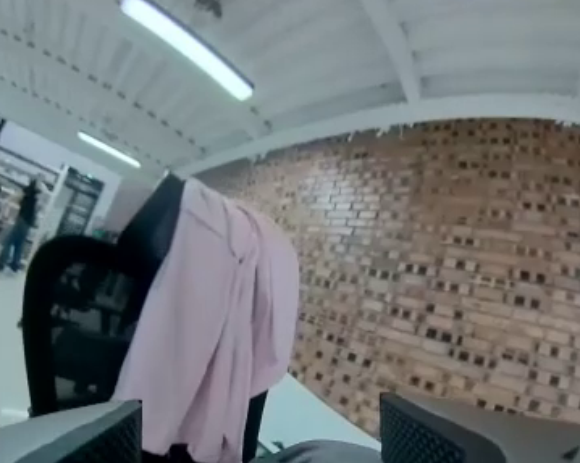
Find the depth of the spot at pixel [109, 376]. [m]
0.236

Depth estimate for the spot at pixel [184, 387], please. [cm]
26.0

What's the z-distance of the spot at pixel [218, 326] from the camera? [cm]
32.4

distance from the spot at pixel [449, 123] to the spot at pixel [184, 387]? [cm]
195.1

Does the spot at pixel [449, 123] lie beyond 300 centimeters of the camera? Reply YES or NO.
NO.

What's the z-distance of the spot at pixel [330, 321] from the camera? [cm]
137.6

